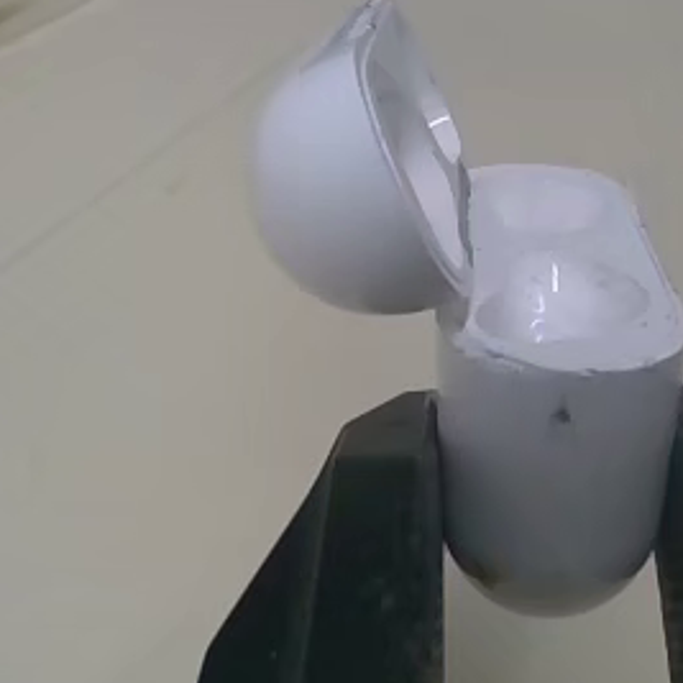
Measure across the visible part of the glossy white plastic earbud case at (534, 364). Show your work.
Actual span ≈ 5.0 cm
Edge pixels: (336, 35), (649, 554)
Apparent span = √((649 − 336)² + (554 − 35)²) = 606 px
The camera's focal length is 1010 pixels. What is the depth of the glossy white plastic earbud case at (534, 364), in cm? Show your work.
Distance = focal length × actual span / apparent span = 1010 × 5.0 / 606 = 8.3 cm
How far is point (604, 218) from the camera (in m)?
0.092
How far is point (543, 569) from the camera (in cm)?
8.5
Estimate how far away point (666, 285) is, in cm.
8.4
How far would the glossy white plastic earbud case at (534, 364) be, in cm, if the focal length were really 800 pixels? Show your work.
Distance = focal length × actual span / apparent span = 800 × 5.0 / 606 = 6.6 cm
